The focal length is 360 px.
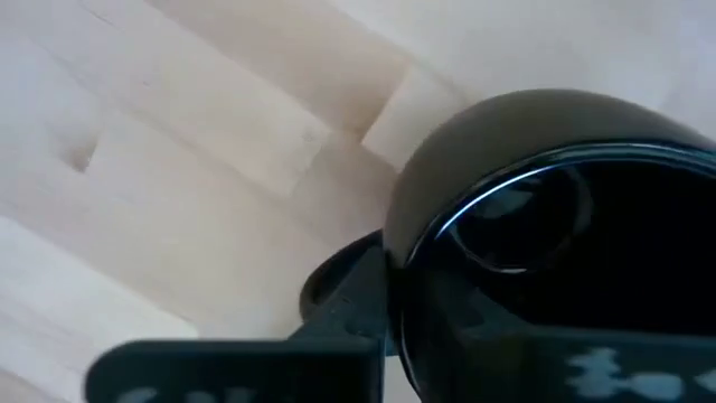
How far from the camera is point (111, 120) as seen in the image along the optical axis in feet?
0.618

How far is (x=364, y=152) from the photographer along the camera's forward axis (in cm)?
18.7

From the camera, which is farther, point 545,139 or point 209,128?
point 209,128

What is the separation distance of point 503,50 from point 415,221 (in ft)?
0.410

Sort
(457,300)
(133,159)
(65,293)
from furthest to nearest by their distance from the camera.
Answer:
(65,293)
(133,159)
(457,300)

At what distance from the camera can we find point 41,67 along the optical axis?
18.4 cm

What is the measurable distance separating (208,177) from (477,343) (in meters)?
0.173

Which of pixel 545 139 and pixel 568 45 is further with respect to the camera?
pixel 568 45

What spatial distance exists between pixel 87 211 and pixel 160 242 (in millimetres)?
43

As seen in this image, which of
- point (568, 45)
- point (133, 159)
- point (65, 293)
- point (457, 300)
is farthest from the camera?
point (65, 293)

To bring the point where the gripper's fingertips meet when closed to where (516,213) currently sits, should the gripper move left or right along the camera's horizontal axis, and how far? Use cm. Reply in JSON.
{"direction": "right", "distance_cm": 5.7}

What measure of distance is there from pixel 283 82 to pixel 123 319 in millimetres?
170

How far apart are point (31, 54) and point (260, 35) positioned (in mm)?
117

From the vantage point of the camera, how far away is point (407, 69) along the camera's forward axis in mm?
177

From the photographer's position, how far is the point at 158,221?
201 mm

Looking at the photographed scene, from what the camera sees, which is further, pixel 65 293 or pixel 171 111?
pixel 65 293

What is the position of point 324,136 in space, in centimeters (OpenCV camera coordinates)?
(-1.7, -3.3, 18.6)

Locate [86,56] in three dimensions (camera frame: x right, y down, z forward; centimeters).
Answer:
(-13.6, -7.3, 18.1)

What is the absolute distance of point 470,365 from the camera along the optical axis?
55mm

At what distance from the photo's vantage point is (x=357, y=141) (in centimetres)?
18.6

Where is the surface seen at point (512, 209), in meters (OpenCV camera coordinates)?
(0.066, 0.004, 0.155)

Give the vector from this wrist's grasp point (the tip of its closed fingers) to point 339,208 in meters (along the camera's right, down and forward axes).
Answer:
(-0.020, -0.014, 0.085)

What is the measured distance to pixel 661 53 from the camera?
0.170 meters

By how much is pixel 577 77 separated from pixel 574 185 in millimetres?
61

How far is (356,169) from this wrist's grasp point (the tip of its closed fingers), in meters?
0.088

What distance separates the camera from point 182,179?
7.65 inches

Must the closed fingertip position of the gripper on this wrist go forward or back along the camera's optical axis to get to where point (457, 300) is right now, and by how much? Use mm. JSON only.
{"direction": "back", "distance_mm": 39}
